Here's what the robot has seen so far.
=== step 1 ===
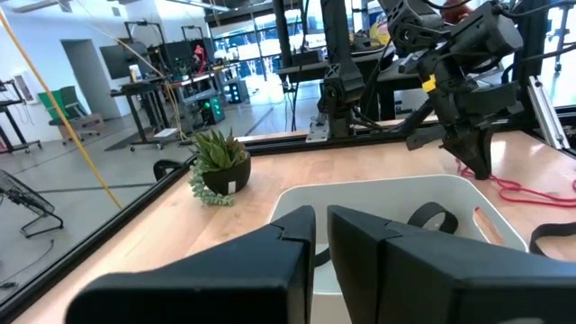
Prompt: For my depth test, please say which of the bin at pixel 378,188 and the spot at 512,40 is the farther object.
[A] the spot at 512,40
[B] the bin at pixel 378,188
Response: A

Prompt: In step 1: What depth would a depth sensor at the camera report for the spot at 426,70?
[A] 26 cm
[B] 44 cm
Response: B

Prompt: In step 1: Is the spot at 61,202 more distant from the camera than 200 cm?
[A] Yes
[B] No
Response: A

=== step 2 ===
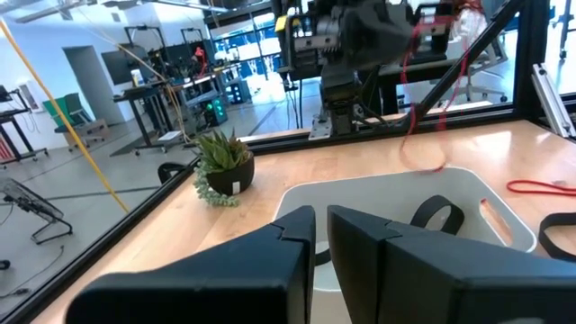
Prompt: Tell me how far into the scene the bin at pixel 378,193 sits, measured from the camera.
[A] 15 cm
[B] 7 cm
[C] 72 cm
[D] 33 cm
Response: D

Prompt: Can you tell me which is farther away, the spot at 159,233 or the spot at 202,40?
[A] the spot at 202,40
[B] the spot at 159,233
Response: A

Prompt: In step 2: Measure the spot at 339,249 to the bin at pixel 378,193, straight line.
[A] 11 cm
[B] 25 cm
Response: B

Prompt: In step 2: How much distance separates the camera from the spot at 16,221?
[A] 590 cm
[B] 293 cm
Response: B

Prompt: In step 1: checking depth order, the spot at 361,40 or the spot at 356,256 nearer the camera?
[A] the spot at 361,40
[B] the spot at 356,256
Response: B

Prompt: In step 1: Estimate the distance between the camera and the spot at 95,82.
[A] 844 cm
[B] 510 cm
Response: B

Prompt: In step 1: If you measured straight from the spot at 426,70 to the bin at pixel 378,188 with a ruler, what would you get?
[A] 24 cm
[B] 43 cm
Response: A

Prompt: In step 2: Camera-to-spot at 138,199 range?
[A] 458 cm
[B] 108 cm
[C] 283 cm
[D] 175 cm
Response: C

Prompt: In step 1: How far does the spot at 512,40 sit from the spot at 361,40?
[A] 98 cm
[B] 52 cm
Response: A

